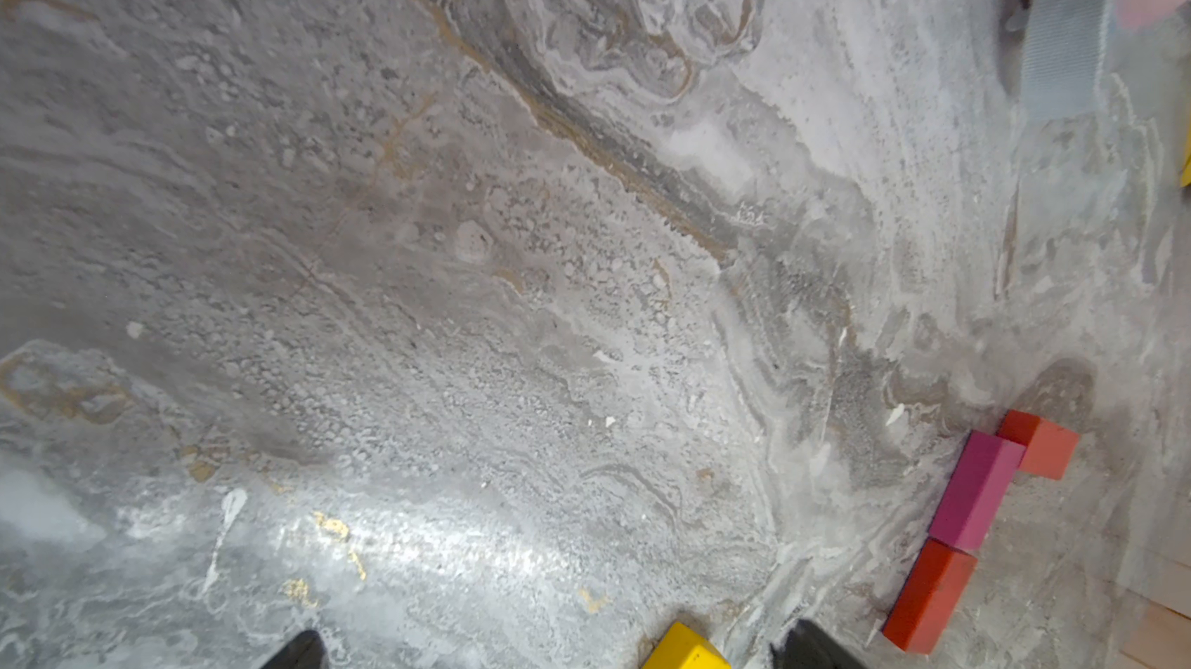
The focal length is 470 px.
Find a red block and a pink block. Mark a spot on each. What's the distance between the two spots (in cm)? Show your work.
Red block: at (935, 585), depth ≈ 26.0 cm
Pink block: at (991, 456), depth ≈ 24.9 cm
Offset across the image ≈ 7.1 cm
Depth offset = 26.0 - 24.9 = 1.1 cm
Total distance = √(offset across the image² + depth offset²) = √(7.1² + 1.1²) = 7.2 cm
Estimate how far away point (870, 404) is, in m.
0.21
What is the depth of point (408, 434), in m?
0.13
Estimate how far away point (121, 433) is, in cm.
10.5
